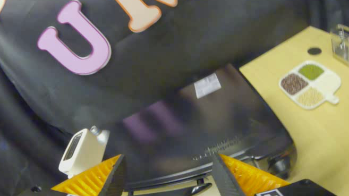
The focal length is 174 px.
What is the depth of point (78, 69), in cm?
63.6
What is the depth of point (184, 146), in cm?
23.4
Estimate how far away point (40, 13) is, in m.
0.480
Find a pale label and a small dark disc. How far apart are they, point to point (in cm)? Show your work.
Pale label: pixel (207, 85), depth ≈ 32.3 cm
Small dark disc: pixel (314, 50), depth ≈ 44.9 cm
Gap in the image plane ≈ 46.9 cm
Depth gap = 44.9 - 32.3 = 12.6 cm
Total distance = √(gap in the image plane² + depth gap²) = √(46.9² + 12.6²) = 48.6 cm
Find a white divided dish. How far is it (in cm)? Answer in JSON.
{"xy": [310, 84], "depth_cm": 36.5}
